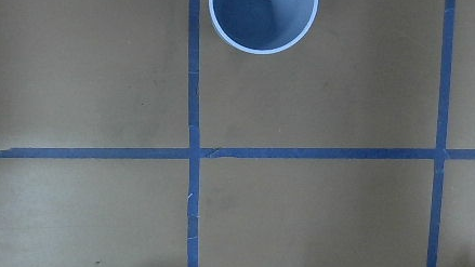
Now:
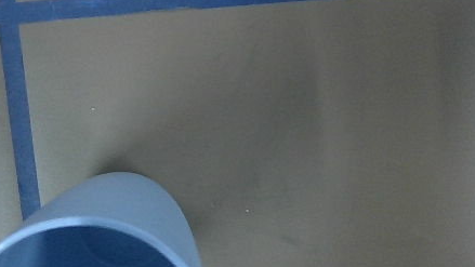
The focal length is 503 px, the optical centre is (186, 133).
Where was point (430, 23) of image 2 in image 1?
out of view
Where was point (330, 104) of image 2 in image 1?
out of view
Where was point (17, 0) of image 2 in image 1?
out of view
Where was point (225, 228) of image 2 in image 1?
hidden
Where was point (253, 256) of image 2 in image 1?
[312, 40]
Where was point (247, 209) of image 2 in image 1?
hidden
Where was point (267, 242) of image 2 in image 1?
[321, 33]
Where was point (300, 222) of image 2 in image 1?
[340, 22]
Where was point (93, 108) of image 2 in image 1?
out of view
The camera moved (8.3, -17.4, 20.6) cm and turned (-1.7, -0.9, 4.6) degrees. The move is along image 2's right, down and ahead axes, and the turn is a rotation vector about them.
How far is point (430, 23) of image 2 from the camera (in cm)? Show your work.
Same point in image 1: out of view, so can't triangulate
Depth ~ 23.8 cm
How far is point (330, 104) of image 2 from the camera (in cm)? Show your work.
Same point in image 1: out of view, so can't triangulate
Depth ~ 24.5 cm
